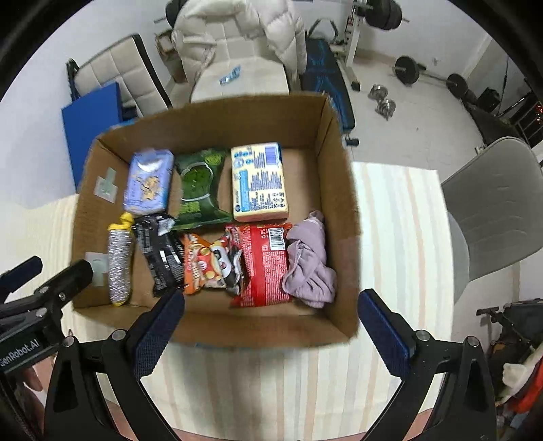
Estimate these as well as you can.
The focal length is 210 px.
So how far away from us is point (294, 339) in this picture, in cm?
Close to 16.2cm.
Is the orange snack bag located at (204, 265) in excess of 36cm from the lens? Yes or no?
no
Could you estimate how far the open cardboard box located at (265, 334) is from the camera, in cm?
About 17.8cm.
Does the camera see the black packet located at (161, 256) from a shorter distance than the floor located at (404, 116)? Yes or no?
yes
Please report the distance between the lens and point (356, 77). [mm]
Estimated at 1182mm.
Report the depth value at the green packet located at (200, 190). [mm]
Somewhere near 242mm.
